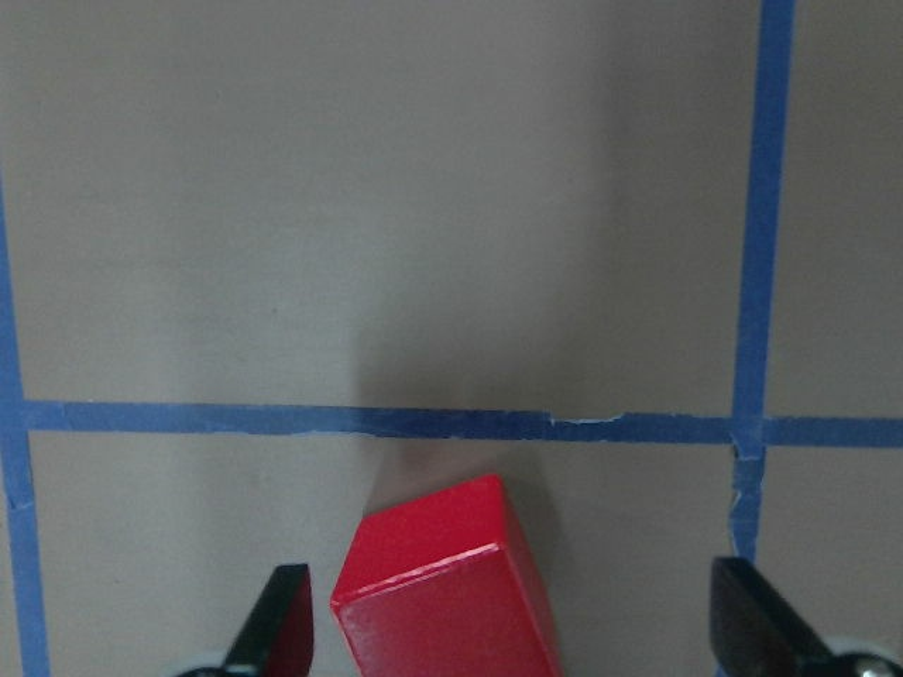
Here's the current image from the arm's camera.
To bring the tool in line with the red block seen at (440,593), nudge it left.
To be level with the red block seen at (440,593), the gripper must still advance 1 cm.
